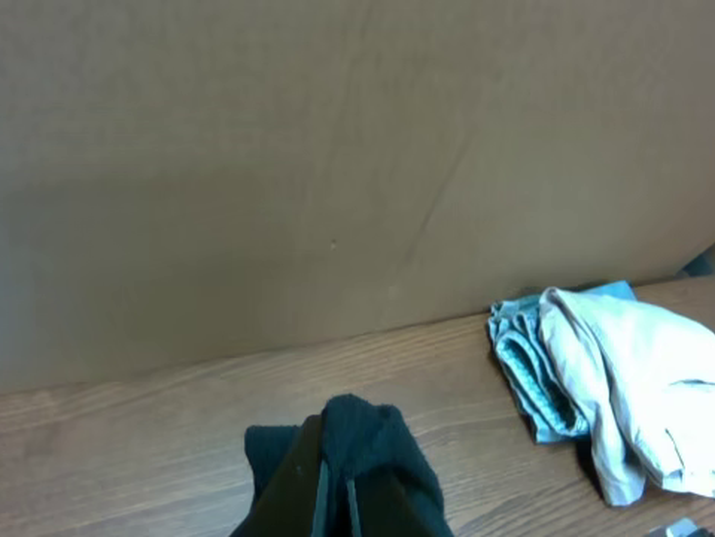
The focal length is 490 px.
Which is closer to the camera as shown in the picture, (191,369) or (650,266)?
(191,369)

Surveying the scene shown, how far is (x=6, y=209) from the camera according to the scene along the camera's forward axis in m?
0.33

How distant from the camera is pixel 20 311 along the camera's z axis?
426 mm

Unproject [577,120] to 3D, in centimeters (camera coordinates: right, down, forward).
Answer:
(20.3, -13.7, 45.4)

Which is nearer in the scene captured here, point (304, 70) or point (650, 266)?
point (304, 70)

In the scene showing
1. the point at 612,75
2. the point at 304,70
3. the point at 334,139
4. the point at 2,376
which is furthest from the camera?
the point at 2,376

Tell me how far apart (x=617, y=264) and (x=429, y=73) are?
0.59m

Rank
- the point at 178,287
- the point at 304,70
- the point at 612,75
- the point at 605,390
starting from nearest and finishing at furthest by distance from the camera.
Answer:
the point at 304,70, the point at 612,75, the point at 178,287, the point at 605,390

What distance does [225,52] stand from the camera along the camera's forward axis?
0.28 m

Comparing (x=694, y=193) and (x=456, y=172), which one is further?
(x=694, y=193)

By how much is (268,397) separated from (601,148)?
47.5 centimetres

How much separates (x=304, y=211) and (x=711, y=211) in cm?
65.5

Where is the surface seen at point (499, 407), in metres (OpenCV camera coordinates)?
(0.192, 0.188, 0.659)

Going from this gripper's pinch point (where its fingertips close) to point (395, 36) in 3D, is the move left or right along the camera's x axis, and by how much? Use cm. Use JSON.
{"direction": "right", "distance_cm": 2.9}

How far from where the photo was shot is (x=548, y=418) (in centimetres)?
62.1

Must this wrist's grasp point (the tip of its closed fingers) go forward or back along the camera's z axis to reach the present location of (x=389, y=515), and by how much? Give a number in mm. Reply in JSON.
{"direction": "back", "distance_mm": 36}

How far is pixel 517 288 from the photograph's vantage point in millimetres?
738

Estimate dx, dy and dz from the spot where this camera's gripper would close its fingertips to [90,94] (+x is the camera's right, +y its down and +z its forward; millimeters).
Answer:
(-153, -136, 182)

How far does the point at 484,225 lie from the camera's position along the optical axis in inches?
21.86

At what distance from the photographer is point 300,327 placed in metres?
0.62

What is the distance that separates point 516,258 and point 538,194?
0.13 m

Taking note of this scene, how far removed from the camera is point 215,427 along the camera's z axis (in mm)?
573

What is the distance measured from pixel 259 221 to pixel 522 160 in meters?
0.26

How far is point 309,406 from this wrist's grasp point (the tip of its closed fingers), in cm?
53.8

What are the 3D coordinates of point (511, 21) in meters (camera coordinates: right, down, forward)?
(0.106, -0.170, 0.336)

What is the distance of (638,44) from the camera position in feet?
1.30

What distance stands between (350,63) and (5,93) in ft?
0.67
